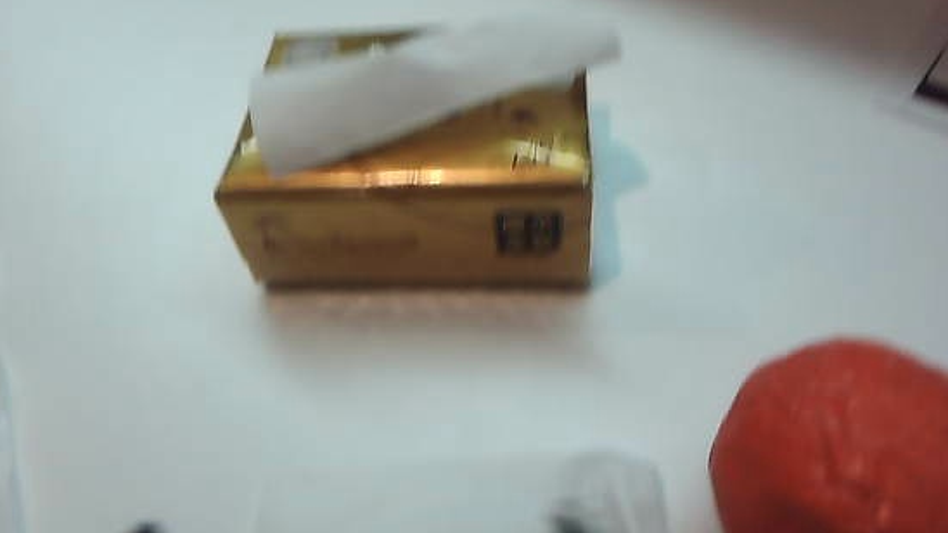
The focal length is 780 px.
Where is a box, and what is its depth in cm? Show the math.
Pixel: (474, 199)
Opposite edges: (222, 179), (590, 179)
Apparent size = 590 − 222 = 368 px
Real size ≈ 12.8 cm
Distance = focal length × real size ÷ apparent size = 780 × 12.8 ÷ 368 = 27.1 cm
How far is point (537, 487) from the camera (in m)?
0.26
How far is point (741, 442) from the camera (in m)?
0.20
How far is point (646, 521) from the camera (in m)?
0.24
